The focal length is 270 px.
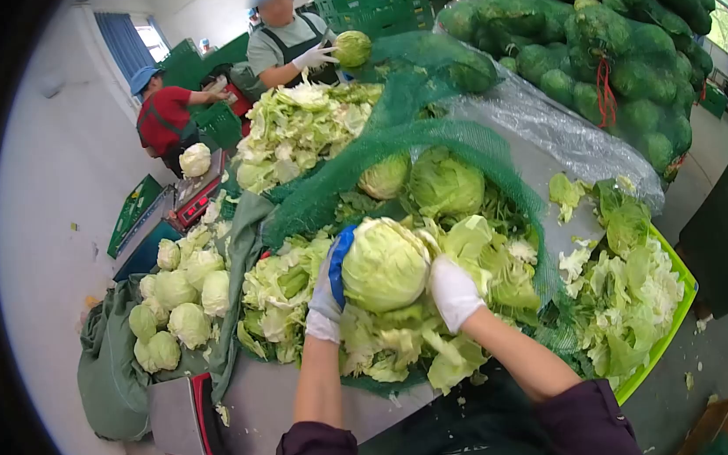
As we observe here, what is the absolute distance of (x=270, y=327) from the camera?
553 mm

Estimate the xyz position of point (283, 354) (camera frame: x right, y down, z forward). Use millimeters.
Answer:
(-197, 291, 557)

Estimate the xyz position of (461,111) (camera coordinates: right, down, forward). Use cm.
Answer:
(32.5, -40.7, 82.9)

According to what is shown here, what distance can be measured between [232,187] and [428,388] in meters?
0.954

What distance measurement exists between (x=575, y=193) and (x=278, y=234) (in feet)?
2.504

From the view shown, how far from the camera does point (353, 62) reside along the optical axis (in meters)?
0.919

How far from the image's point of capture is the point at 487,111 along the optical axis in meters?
0.789

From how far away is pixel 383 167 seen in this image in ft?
2.012

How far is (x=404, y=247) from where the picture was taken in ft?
1.313

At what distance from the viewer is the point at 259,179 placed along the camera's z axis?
2.840ft

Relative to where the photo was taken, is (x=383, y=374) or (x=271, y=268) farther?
(x=271, y=268)

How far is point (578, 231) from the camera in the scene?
487mm

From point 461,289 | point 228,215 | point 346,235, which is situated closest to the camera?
point 461,289

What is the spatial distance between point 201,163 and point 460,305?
106.2 cm

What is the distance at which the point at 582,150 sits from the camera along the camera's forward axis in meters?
0.571

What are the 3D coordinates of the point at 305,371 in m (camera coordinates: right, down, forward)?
(-0.096, 0.217, 0.364)

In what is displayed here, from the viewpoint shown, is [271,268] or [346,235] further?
[271,268]

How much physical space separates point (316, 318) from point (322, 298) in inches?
1.31

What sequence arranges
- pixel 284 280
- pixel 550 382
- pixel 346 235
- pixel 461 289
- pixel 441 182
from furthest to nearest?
1. pixel 284 280
2. pixel 441 182
3. pixel 346 235
4. pixel 461 289
5. pixel 550 382

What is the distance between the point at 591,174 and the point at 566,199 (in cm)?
13.1

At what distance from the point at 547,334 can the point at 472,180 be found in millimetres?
359

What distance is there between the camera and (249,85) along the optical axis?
2130 millimetres
